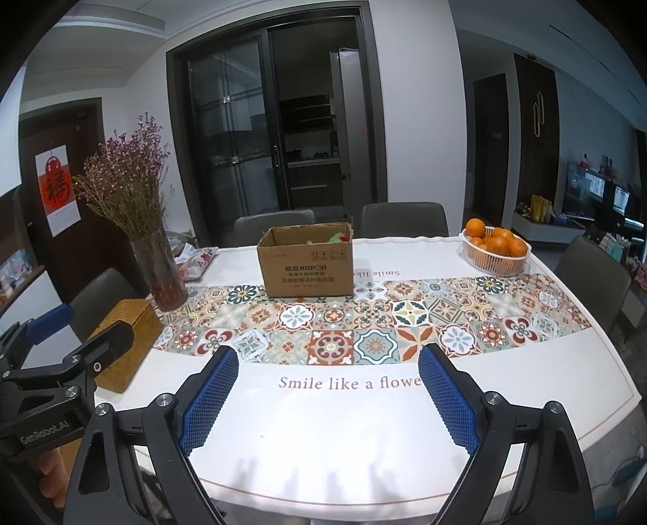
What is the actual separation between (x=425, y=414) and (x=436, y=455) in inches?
3.06

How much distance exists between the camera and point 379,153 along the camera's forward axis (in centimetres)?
148.5

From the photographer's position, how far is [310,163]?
3325 mm

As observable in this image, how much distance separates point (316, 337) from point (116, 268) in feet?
6.493

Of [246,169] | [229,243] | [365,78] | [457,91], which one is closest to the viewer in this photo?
[457,91]

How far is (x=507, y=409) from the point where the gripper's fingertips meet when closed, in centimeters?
9.3

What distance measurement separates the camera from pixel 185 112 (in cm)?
142.7

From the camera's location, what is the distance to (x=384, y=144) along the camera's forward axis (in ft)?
4.747

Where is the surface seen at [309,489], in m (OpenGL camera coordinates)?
(-0.026, -0.304, -0.261)

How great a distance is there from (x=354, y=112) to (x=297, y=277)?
61.11 inches

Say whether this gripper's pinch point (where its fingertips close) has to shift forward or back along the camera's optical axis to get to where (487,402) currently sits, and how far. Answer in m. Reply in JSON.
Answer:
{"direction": "back", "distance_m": 0.059}

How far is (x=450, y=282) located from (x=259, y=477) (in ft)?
2.153

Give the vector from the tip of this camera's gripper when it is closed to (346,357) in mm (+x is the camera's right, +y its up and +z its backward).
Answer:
(37, -122, -349)

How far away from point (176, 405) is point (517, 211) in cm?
321.9

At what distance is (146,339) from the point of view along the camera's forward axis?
0.508 meters

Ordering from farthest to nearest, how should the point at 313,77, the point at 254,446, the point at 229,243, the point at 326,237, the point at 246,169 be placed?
1. the point at 313,77
2. the point at 229,243
3. the point at 246,169
4. the point at 326,237
5. the point at 254,446

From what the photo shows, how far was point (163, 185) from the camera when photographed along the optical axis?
1.664 meters

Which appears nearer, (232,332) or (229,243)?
(232,332)

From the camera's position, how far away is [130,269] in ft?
5.531

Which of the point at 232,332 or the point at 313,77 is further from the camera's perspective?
the point at 313,77

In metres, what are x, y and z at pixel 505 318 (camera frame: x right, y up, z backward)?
(0.441, -0.101, -0.497)

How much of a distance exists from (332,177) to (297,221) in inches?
107.67

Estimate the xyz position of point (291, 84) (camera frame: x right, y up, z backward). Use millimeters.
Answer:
(-526, 2825, -2798)

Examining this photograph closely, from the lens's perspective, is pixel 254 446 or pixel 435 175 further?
pixel 435 175

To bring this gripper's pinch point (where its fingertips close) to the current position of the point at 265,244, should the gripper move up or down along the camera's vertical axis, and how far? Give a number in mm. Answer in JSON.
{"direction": "up", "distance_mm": 127}

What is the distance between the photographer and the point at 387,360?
46.1 centimetres

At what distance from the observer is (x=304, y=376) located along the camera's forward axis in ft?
1.472
